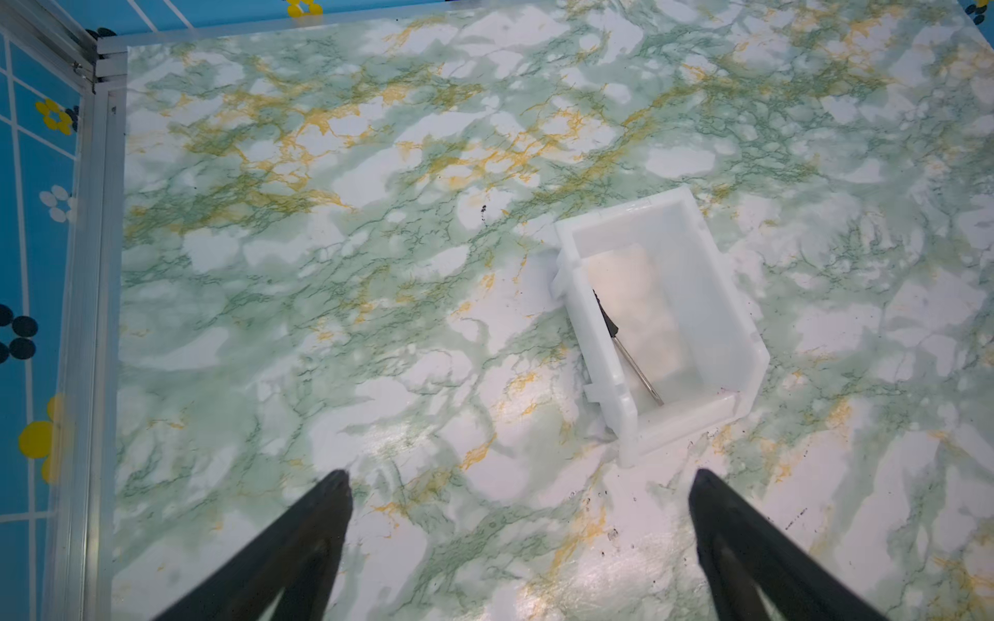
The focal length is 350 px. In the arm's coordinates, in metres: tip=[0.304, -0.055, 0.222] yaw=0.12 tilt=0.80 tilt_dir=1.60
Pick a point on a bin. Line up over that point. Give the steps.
Bin: at (684, 425)
Going straight down, the gripper lands at: (487, 442)
Offset right in the picture ≈ 0.152 m
Offset up in the picture ≈ 0.012 m
Picture right, in the arm's axes = (cos(yaw), sin(yaw)) = (cos(0.12), sin(0.12)) = (0.993, 0.120)
Picture up, in the arm's axes = (-sin(yaw), cos(yaw)) = (-0.120, 0.993)
Move = offset right * picture right + offset up * picture up = 0.152 * (0.993, 0.120) + 0.012 * (-0.120, 0.993) = (0.149, 0.030) m
Goal = tip + move = (0.304, -0.055) + (0.149, 0.030) = (0.453, -0.025) m
Distance to move = sqrt(0.149^2 + 0.030^2) = 0.152 m
Lined up to begin with (within 0.02 m)? 0.152 >= 0.02, so no
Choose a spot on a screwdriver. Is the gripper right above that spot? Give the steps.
Screwdriver: at (644, 380)
Going straight down, the gripper lands at: (487, 442)
Offset right in the picture ≈ 0.142 m
Offset up in the picture ≈ 0.047 m
Picture right, in the arm's axes = (cos(yaw), sin(yaw)) = (cos(0.12), sin(0.12)) = (0.993, 0.120)
Picture up, in the arm's axes = (-sin(yaw), cos(yaw)) = (-0.120, 0.993)
Move = offset right * picture right + offset up * picture up = 0.142 * (0.993, 0.120) + 0.047 * (-0.120, 0.993) = (0.135, 0.064) m
Goal = tip + move = (0.304, -0.055) + (0.135, 0.064) = (0.439, 0.009) m
Distance to move = sqrt(0.135^2 + 0.064^2) = 0.149 m
Lined up (within 0.02 m)? 0.149 >= 0.02, so no
